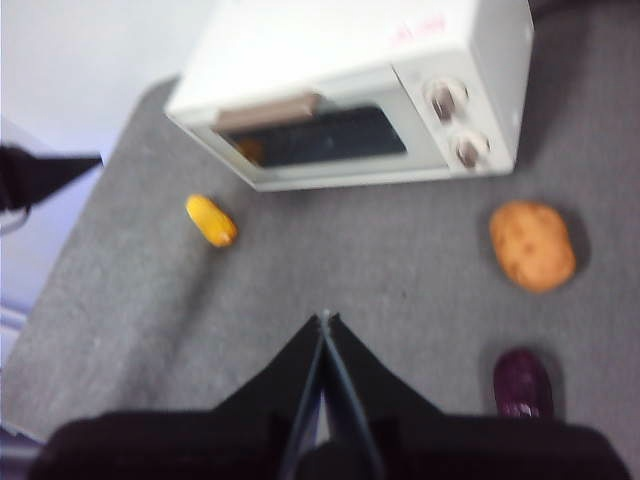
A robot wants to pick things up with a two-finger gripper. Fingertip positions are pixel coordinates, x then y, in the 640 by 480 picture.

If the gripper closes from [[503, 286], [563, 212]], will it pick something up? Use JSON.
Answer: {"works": true}

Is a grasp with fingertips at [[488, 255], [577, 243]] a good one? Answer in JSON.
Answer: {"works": true}

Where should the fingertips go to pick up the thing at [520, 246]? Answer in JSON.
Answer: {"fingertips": [[486, 258], [582, 237]]}

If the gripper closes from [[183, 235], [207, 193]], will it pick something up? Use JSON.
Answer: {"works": false, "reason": "off_balance"}

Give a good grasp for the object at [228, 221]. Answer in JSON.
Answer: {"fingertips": [[206, 247], [235, 209]]}

